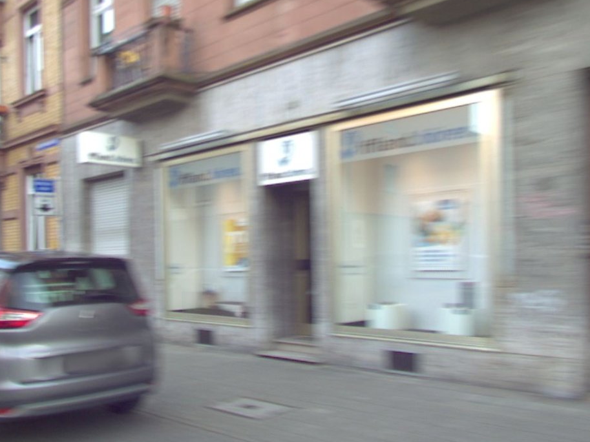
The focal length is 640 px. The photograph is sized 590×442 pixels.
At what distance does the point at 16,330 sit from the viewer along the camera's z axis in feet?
15.6

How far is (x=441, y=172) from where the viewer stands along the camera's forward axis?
8203mm

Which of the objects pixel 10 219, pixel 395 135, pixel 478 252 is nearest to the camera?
pixel 478 252

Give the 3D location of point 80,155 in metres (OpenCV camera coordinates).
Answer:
(-3.59, -1.08, 10.53)

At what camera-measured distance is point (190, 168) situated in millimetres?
10976

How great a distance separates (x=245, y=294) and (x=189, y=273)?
1.25m

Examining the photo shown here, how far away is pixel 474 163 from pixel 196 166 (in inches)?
196

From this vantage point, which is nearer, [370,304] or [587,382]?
[587,382]

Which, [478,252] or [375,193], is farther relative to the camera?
[375,193]

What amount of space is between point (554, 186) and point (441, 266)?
75.8 inches

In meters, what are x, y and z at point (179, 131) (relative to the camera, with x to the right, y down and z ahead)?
(-1.90, -1.43, 10.54)

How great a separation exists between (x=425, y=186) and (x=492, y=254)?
1185 mm

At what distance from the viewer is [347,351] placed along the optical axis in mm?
8035

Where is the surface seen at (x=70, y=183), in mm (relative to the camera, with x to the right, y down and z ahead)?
(-4658, -769, 13002)

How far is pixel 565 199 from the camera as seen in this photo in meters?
6.38

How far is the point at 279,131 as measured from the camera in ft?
29.2

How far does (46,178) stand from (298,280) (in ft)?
29.1

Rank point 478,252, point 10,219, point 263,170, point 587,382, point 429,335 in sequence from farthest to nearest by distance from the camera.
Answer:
1. point 10,219
2. point 263,170
3. point 478,252
4. point 429,335
5. point 587,382

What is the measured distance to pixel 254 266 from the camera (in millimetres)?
10329

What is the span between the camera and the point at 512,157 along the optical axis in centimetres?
673

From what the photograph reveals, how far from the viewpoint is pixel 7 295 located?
483cm

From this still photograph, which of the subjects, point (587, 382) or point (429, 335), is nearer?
point (587, 382)

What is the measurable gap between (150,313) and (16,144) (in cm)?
1081
